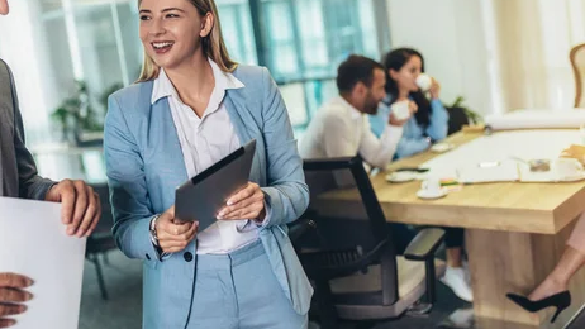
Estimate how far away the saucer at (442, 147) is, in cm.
384.0
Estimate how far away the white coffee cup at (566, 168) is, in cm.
266.2
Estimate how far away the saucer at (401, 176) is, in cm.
307.6
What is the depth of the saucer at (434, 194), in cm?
266.4
